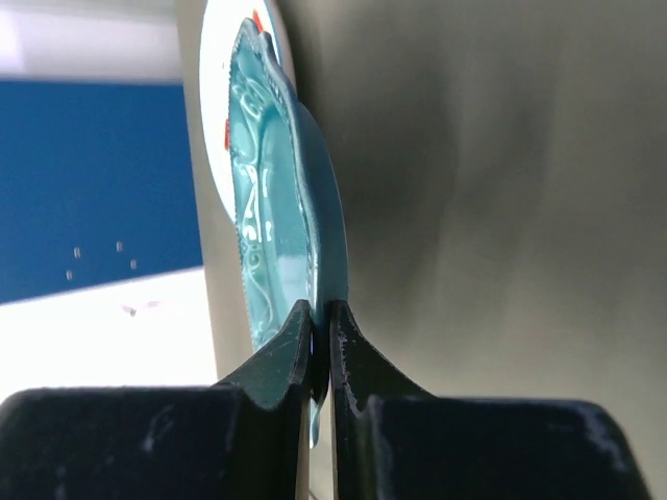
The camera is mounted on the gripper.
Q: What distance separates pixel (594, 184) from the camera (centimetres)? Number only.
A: 12.7
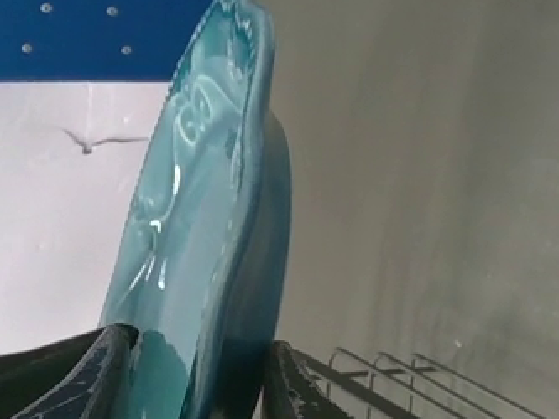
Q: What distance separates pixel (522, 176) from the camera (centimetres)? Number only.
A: 34.5
